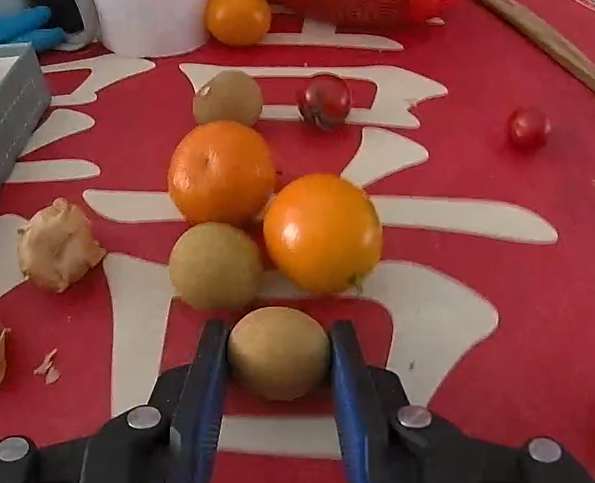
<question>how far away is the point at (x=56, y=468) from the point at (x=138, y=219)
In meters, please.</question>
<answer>Close to 0.101m.</answer>
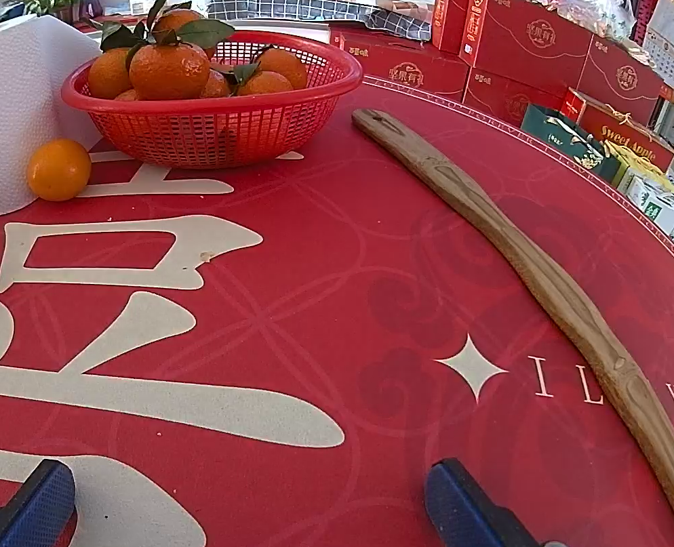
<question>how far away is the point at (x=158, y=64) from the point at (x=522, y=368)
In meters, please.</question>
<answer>Close to 0.208m.</answer>
